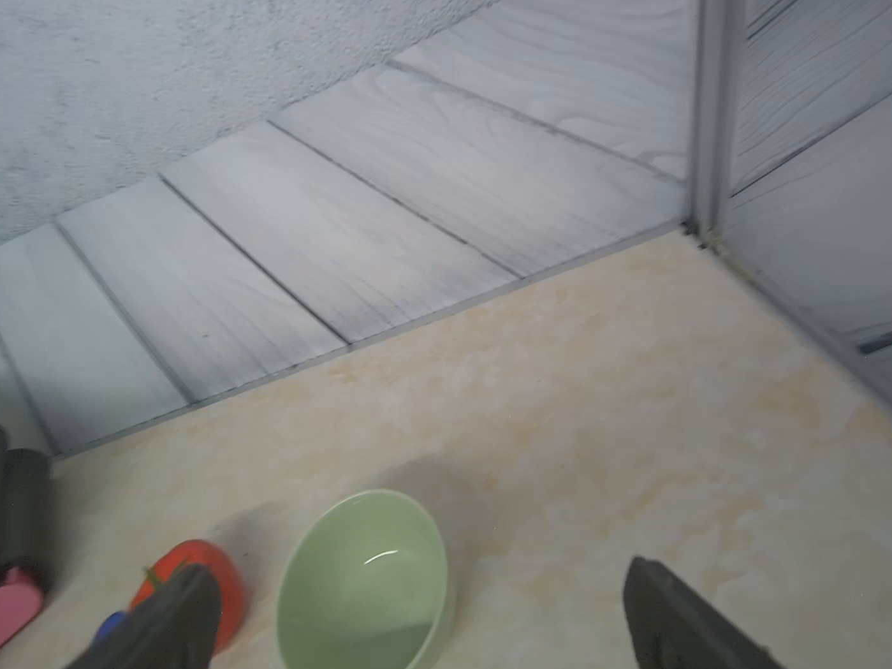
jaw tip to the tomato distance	29.4 cm
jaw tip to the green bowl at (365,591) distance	24.2 cm
